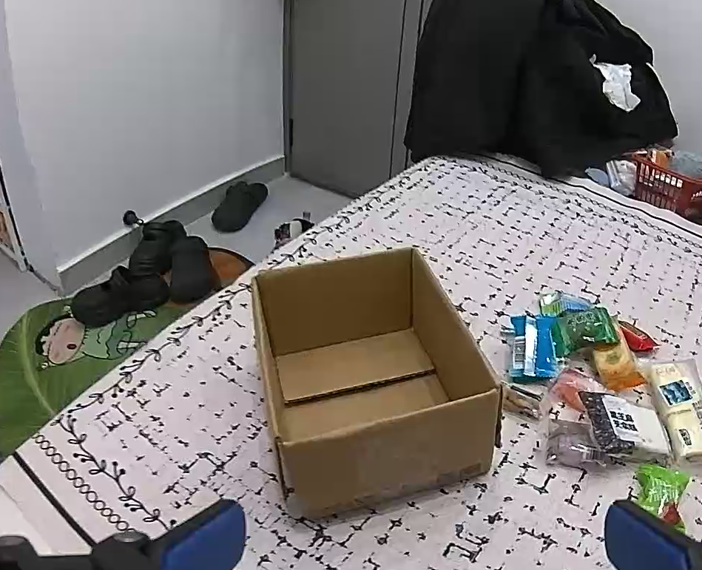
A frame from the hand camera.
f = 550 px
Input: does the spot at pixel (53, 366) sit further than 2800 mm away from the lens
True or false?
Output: false
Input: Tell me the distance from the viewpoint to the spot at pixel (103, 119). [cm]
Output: 135.0 cm
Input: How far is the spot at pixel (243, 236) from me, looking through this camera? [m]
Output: 1.659 m
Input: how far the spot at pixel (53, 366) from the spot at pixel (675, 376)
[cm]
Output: 126.3 cm
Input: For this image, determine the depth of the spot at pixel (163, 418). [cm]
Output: 47.8 cm
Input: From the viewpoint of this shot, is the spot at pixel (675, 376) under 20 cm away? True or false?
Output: false
